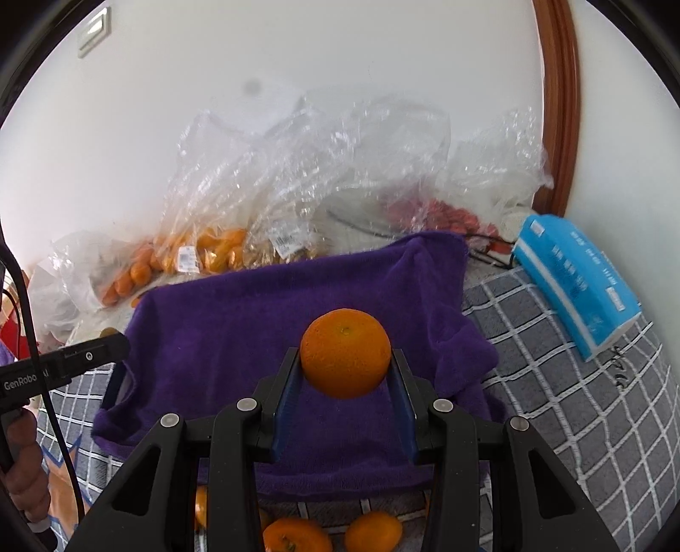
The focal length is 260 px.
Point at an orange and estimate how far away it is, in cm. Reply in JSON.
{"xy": [345, 351], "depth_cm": 10.0}
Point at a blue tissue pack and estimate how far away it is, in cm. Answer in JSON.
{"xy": [548, 263], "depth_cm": 20.2}
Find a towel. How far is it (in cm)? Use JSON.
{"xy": [204, 340], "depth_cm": 24.2}
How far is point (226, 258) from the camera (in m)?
0.32
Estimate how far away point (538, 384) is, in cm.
15.9
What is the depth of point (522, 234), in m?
0.23
